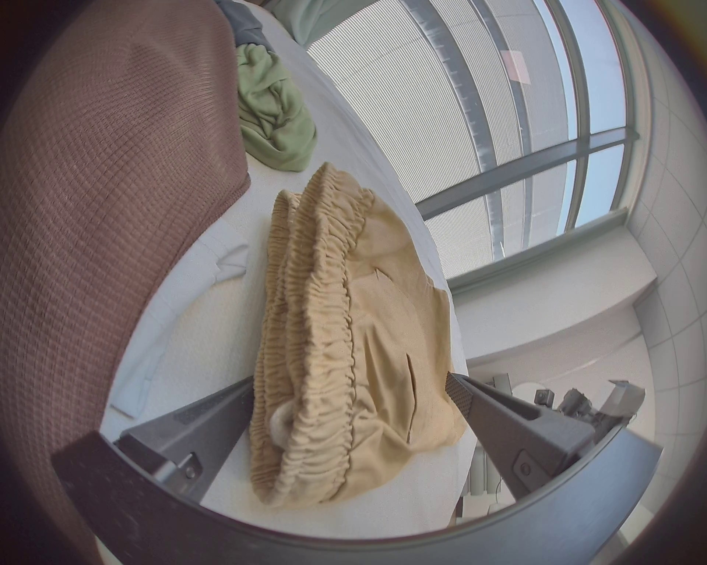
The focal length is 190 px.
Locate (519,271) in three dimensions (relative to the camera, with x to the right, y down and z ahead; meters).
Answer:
(1.785, -0.127, 1.654)

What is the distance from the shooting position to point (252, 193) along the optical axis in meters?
0.107

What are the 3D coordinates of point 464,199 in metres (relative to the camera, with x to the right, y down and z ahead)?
(0.826, -0.624, 1.233)

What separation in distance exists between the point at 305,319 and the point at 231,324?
39 mm

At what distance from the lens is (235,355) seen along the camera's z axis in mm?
72

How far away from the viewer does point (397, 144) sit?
39.84 inches

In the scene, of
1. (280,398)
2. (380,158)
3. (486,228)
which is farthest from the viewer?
(486,228)

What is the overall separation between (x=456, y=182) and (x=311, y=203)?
1603 millimetres

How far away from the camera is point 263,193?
115 mm

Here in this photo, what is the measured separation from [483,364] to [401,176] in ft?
7.735

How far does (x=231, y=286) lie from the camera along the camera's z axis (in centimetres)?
8.0

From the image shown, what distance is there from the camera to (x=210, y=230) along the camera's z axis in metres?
0.068

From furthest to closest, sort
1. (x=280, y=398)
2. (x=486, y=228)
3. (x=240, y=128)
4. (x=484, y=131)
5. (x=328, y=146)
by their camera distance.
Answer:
(x=486, y=228) > (x=484, y=131) > (x=328, y=146) > (x=240, y=128) > (x=280, y=398)

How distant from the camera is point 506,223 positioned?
1.391 m

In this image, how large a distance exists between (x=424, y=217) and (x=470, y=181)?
470mm

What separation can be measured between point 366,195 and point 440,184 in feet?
5.008

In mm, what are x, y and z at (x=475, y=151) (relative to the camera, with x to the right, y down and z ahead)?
(843, -913, 1016)

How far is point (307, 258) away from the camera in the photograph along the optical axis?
0.075 metres

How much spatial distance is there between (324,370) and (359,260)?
0.064m

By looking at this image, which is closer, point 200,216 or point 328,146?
point 200,216

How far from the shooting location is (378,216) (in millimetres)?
108

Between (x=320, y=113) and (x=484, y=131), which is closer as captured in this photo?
(x=320, y=113)

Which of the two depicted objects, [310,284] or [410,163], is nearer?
[310,284]
